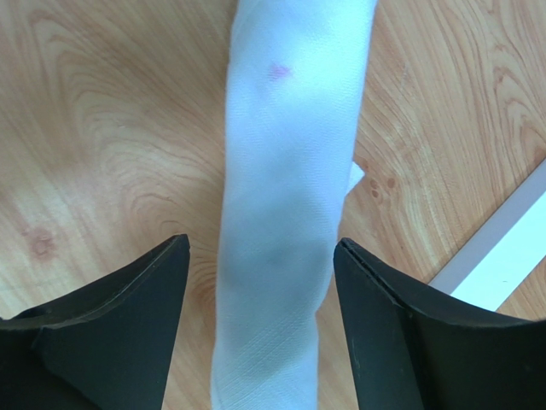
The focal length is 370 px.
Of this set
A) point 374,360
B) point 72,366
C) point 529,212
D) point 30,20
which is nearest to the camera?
point 72,366

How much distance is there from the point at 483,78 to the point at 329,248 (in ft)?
0.473

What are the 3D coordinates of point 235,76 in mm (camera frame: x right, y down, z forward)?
(-16, -54, 153)

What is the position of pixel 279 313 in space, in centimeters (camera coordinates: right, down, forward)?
(0.3, 4.5, 15.2)

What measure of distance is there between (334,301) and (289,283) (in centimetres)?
6.0

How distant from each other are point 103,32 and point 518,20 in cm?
22.8

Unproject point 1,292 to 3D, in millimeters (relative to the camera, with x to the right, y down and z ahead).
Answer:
(-121, 39, 158)

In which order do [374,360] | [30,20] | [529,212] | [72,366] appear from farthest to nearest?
[529,212] → [30,20] → [374,360] → [72,366]

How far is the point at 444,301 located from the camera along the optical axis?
8.3cm

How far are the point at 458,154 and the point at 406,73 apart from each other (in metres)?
0.056

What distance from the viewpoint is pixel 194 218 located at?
0.584ft

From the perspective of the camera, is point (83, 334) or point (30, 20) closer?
point (83, 334)

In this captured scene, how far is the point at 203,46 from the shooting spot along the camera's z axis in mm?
171

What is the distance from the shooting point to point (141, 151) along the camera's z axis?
16.9cm

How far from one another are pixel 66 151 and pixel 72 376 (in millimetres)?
127

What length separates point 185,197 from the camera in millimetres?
176

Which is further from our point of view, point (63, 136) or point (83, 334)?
point (63, 136)

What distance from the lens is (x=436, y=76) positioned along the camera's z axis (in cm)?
20.6

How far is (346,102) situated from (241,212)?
0.063 metres

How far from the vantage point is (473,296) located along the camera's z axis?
202 millimetres

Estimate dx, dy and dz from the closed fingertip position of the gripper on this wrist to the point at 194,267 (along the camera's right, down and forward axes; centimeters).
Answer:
(-3.3, 1.4, 3.1)

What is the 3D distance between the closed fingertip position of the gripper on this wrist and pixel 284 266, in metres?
0.014

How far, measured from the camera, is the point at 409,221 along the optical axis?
210 millimetres

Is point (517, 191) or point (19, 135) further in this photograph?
point (517, 191)

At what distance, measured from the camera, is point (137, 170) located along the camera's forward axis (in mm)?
169

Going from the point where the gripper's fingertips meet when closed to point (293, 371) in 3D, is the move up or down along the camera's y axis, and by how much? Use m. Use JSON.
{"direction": "down", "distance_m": 0.054}

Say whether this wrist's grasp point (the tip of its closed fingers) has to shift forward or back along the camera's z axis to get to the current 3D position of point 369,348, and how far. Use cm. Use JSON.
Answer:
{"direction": "back", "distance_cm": 4.8}
